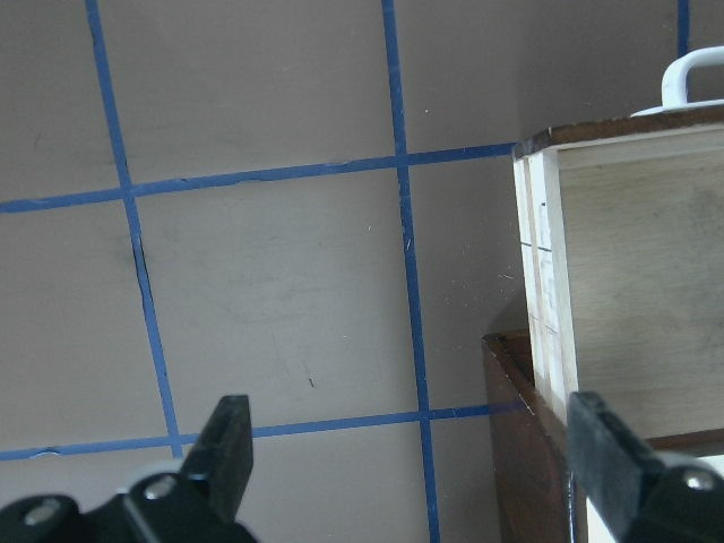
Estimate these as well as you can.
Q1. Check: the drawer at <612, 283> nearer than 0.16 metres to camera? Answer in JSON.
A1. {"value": false}

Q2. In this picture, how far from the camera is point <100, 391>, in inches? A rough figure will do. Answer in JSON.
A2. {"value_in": 19}

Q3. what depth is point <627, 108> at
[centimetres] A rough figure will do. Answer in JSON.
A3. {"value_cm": 44}

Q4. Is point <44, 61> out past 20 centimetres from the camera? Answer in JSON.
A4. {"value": true}

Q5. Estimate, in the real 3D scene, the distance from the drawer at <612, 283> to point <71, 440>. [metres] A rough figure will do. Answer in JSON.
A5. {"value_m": 0.49}

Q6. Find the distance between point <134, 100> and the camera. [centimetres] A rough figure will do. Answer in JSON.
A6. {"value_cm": 44}

